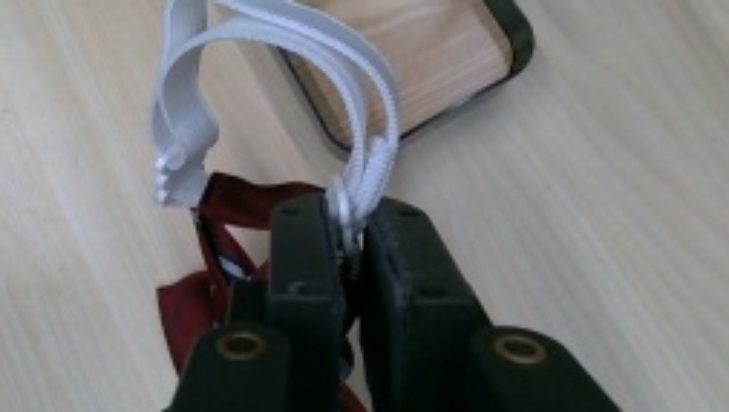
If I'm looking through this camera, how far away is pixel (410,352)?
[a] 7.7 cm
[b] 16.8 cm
[a] 7.7 cm
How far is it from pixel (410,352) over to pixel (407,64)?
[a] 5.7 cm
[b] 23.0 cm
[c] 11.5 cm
[b] 23.0 cm
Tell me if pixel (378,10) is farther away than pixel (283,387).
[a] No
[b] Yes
[b] Yes
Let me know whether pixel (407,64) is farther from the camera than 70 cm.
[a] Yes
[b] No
[b] No
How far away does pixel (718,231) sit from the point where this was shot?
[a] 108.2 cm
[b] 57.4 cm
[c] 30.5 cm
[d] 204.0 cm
[c] 30.5 cm
